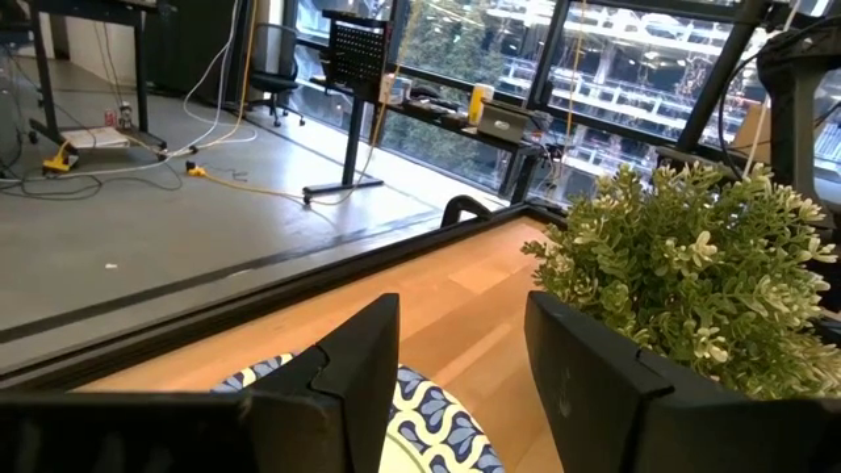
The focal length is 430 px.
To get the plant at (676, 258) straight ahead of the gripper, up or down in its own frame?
down

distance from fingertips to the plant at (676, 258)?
7.1 inches

